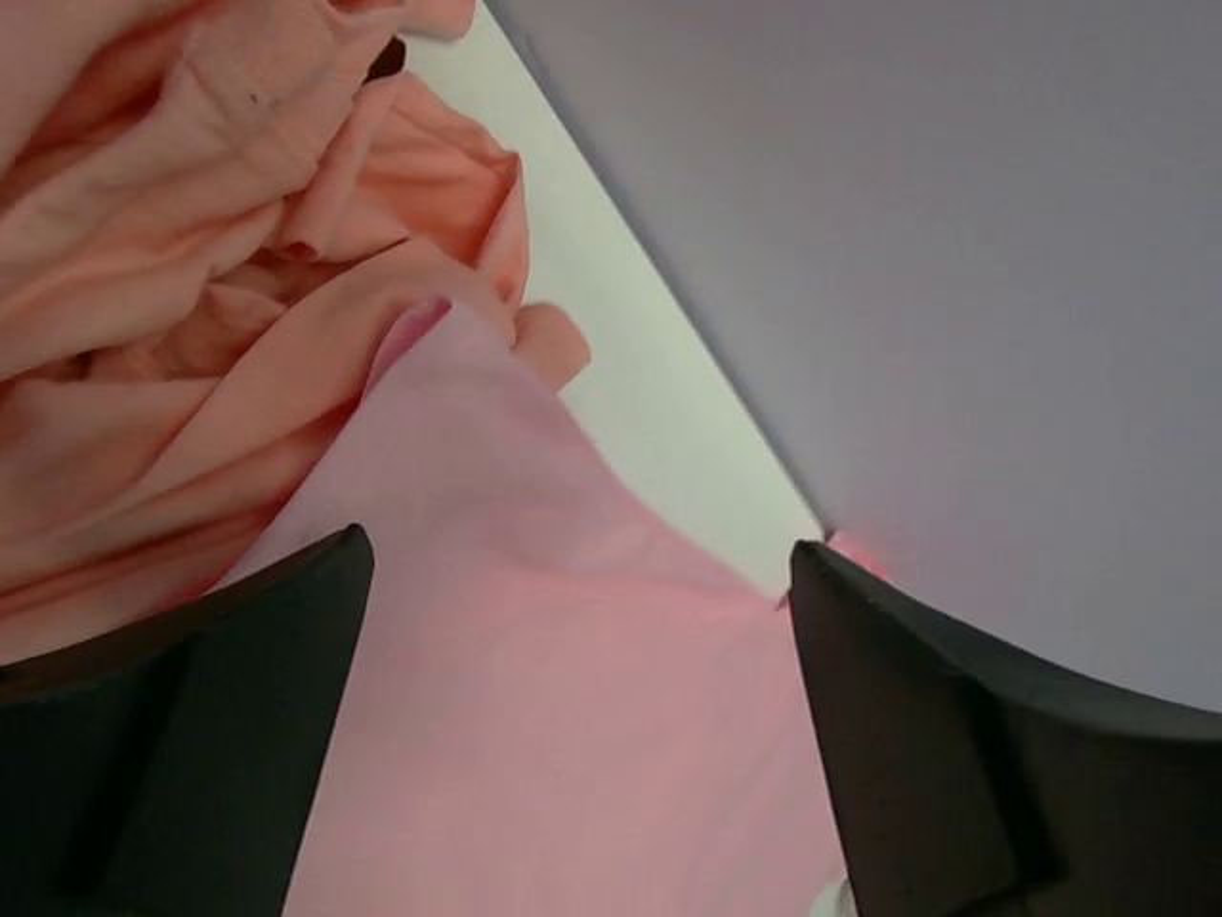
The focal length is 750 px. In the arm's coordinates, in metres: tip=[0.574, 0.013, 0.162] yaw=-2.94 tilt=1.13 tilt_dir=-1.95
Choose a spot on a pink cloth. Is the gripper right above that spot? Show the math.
Pink cloth: pixel (575, 734)
Where the gripper would land: (367, 521)
Error right in the image ~ 0.146 m
Error up in the image ~ -0.117 m
Image right, in the arm's axes = (cos(yaw), sin(yaw)) = (cos(-2.94), sin(-2.94)) = (-0.980, -0.200)
Image up, in the arm's axes = (-sin(yaw), cos(yaw)) = (0.200, -0.980)
Move = error right * image right + error up * image up = 0.146 * (-0.980, -0.200) + (-0.117) * (0.200, -0.980) = (-0.166, 0.085) m
Goal = tip + move = (0.574, 0.013) + (-0.166, 0.085) = (0.408, 0.098) m
Length of the move = sqrt((-0.166)**2 + 0.085**2) = 0.186 m
Lined up (within 0.02 m)? 0.186 >= 0.02, so no
